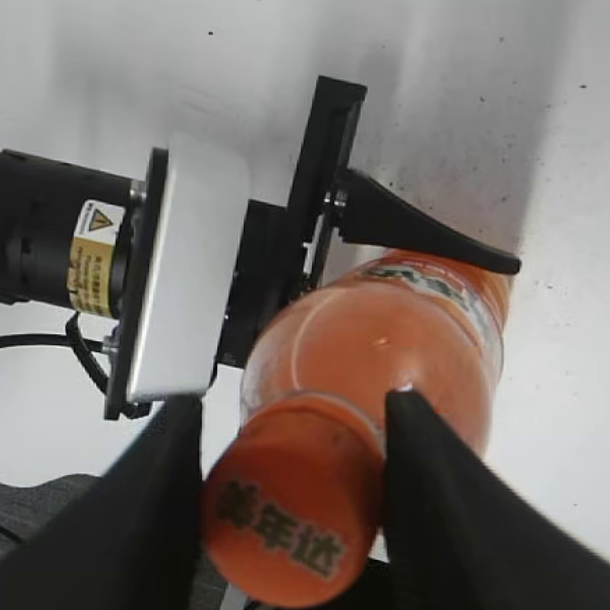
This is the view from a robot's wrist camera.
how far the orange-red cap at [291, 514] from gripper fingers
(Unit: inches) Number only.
0.6
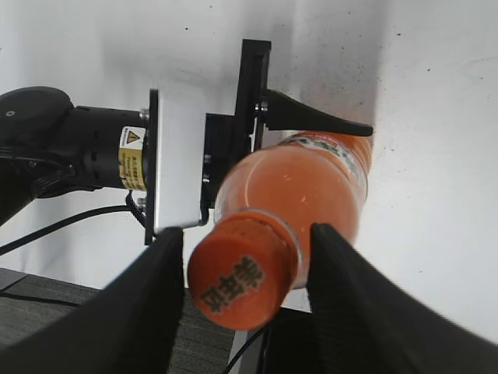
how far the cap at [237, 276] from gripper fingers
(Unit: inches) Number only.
0.7
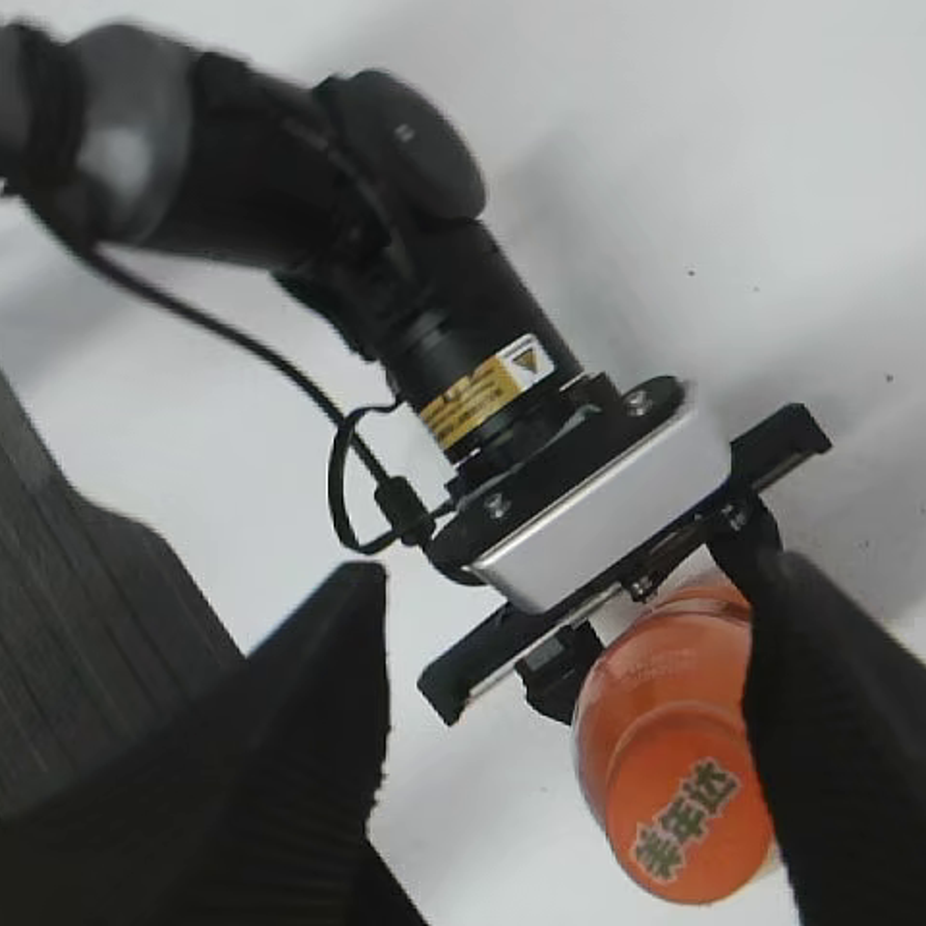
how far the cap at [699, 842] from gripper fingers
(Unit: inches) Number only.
2.5
